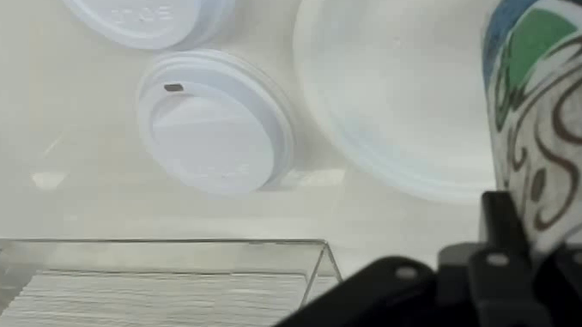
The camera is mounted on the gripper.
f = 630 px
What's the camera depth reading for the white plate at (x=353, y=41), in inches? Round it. 11 inches
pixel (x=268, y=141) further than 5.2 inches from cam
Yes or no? yes
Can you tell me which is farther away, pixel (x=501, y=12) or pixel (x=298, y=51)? pixel (x=298, y=51)
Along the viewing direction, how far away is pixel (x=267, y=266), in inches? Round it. 16 inches
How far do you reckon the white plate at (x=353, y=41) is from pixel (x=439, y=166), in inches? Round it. 3 inches
